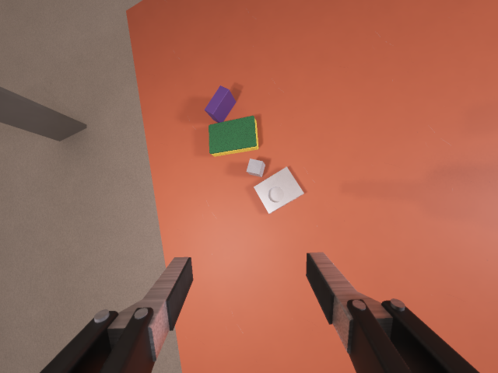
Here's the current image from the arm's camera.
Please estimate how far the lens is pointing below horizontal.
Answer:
72°
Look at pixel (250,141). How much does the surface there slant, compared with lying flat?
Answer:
1°
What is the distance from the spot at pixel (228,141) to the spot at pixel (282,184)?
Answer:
6 inches
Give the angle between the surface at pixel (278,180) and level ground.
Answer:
0°
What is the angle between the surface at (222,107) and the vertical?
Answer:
1°
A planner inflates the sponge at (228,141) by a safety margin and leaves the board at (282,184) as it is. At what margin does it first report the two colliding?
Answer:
3 inches
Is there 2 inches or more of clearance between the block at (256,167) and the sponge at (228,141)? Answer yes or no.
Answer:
no
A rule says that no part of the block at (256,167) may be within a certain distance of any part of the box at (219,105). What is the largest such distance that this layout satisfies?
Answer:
5 inches
